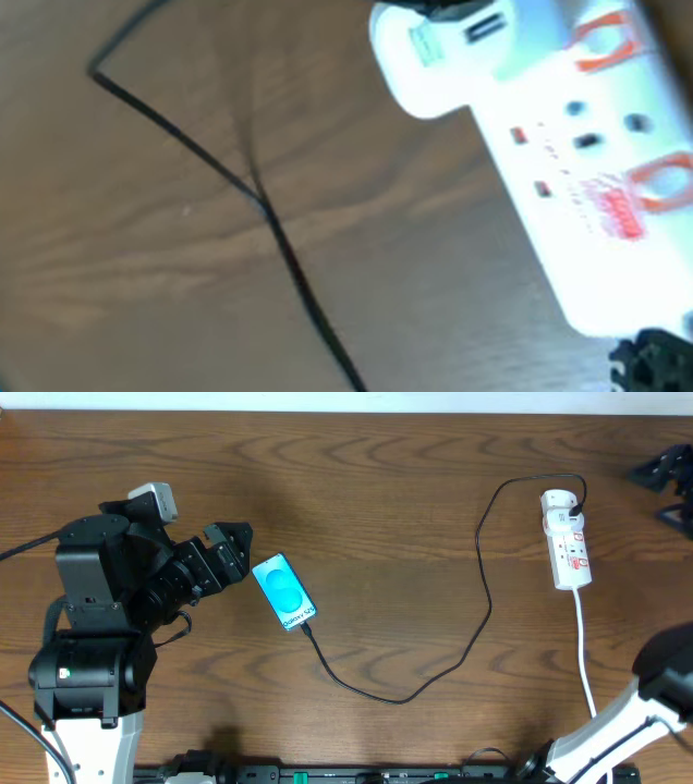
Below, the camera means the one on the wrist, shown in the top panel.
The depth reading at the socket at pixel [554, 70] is 270 mm.
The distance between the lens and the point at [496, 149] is 292 mm.
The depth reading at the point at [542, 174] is 284 mm.
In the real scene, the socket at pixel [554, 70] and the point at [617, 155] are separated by 37 mm, point to point.
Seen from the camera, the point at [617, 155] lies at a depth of 268 mm.
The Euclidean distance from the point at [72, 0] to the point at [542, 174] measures 318 mm.
